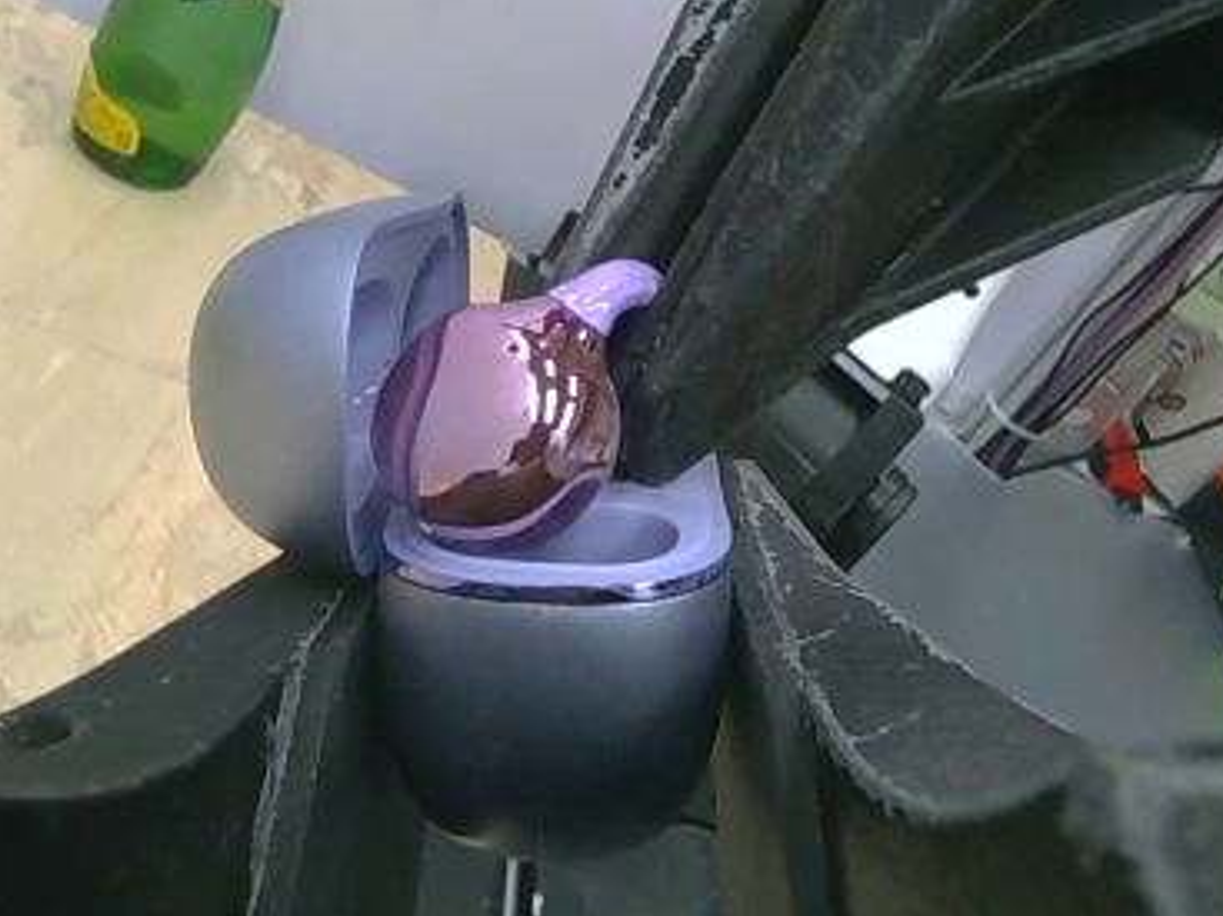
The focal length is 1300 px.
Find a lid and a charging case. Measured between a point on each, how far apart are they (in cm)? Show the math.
Lid: at (304, 321), depth ≈ 9.4 cm
Charging case: at (548, 674), depth ≈ 9.0 cm
Offset across the image ≈ 3.0 cm
Depth offset = 9.4 − 9.0 = 0.4 cm
Straight-line distance = √(offset across the image² + depth offset²) = √(3.0² + 0.4²) = 3.0 cm
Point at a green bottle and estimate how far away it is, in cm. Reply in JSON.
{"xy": [184, 31], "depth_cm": 53.1}
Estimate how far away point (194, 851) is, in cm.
6.5
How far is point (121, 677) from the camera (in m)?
0.079
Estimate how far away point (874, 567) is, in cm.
64.1
